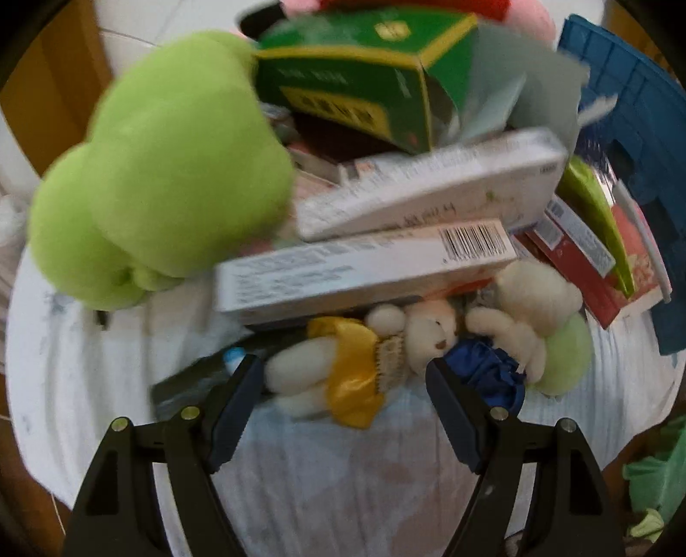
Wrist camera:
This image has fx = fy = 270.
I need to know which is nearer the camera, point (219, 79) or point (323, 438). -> point (219, 79)
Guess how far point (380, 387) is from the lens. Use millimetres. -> 123 millimetres
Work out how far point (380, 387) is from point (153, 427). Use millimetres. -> 103 millimetres
